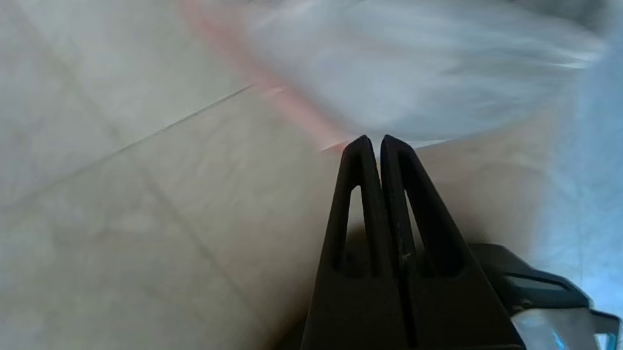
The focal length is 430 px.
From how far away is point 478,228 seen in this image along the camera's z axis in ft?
2.392

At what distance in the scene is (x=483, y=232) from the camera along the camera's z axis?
738 mm

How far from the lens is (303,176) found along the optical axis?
573 millimetres

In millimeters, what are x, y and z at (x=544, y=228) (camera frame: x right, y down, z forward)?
(456, 105, 790)

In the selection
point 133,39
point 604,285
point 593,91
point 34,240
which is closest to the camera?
point 133,39

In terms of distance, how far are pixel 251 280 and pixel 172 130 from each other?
0.261 meters

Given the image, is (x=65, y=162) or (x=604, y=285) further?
(x=604, y=285)

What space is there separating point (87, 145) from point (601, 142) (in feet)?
2.654

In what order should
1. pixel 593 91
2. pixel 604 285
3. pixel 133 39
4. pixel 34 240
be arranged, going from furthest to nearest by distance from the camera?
pixel 604 285 > pixel 593 91 > pixel 34 240 > pixel 133 39

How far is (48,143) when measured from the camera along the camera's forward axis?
46.3 cm

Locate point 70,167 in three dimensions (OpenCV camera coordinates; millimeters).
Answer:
(-263, -9, 481)

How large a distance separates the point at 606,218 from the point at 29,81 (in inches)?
39.55

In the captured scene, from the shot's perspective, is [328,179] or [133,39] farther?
[328,179]

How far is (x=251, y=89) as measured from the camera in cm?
49.6

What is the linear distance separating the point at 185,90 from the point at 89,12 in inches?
4.49

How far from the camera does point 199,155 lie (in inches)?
20.31

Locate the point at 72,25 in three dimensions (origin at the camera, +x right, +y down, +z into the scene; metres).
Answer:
(-0.229, -0.144, 0.417)

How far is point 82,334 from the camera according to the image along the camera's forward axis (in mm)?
595

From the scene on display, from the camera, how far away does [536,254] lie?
0.820m

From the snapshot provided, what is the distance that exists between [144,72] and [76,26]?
0.072 metres

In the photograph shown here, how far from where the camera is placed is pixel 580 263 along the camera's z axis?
89.2 centimetres

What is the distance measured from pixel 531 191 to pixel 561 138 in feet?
0.348

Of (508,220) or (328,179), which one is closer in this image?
(328,179)
